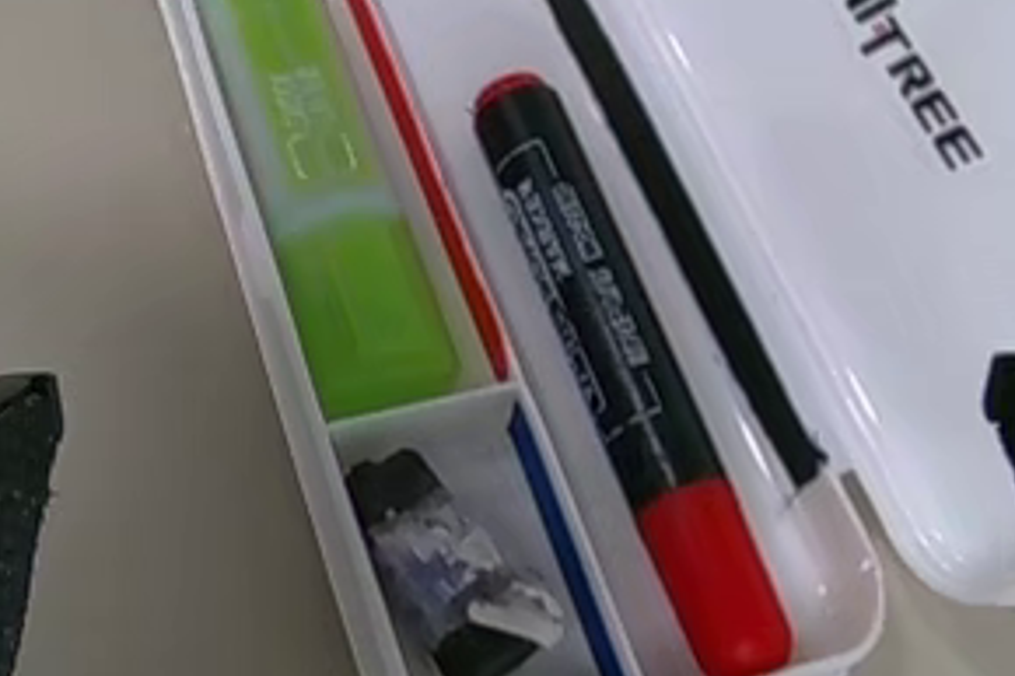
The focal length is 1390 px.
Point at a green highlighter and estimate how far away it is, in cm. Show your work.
Position in the image: (358, 292)
Endpoints: (258, 193), (374, 154)
Size in pixels = sqrt((374 - 258)^2 + (193 - 154)^2) = 122 px
Actual size ≈ 2.3 cm
Depth = focal length * actual size / size in pixels = 1390 * 2.3 / 122 = 26.2 cm
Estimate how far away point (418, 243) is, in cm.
26.1
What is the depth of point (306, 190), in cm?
25.7
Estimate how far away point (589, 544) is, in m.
0.231
